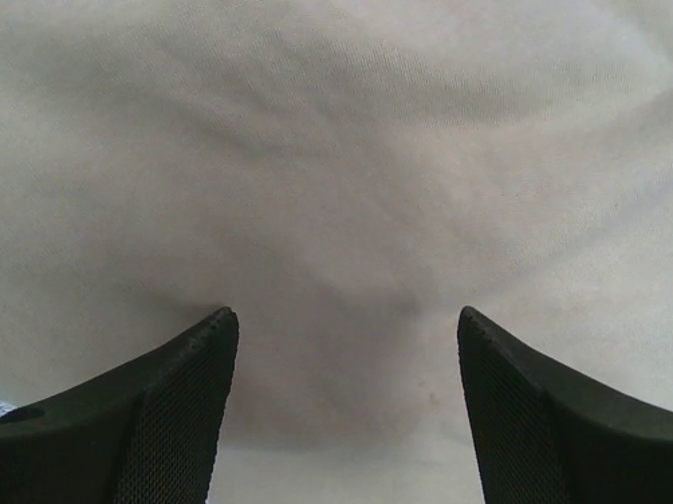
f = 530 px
camera depth of point (605, 30): 0.155 meters
camera depth of point (288, 308): 0.179 meters
camera depth of point (248, 169): 0.167 meters
camera depth of point (380, 31): 0.156 meters
camera depth of point (271, 31): 0.156 meters
camera depth of point (7, 262): 0.177 meters
distance from camera to point (461, 270): 0.175 meters
